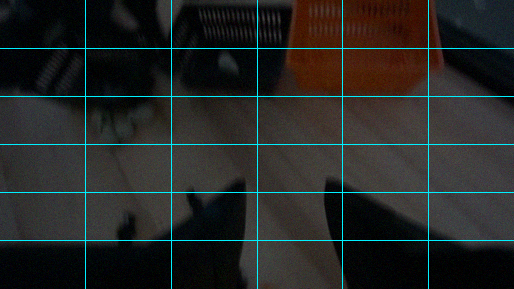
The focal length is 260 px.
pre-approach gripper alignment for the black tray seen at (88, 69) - left by 28 cm, up by 3 cm
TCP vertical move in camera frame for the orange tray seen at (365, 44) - up
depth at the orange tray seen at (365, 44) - 34 cm
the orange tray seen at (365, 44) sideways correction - right by 13 cm
